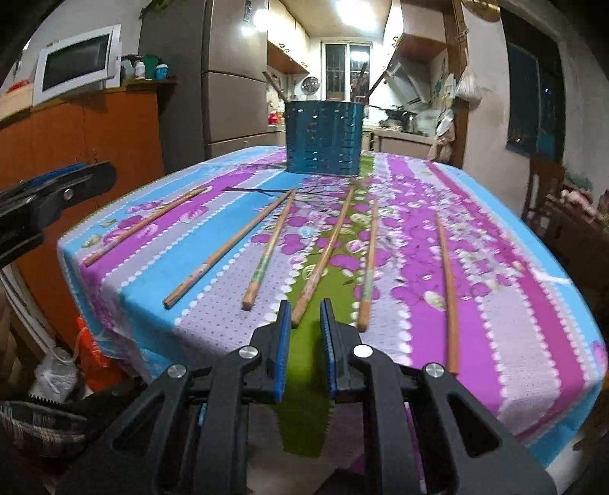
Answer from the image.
the flowered tablecloth @ (495, 267) depth from viewpoint - 18 cm
the blue slotted utensil holder @ (323, 137) or the grey fridge @ (228, 76) nearer camera - the blue slotted utensil holder
estimated 3D distance, the grey fridge @ (228, 76) to the surface at (267, 368) - 124 cm
the surface at (204, 200) depth - 32 cm
depth to the surface at (483, 259) - 19 cm
nearest pick (the surface at (267, 368), the surface at (220, 355)) - the surface at (267, 368)
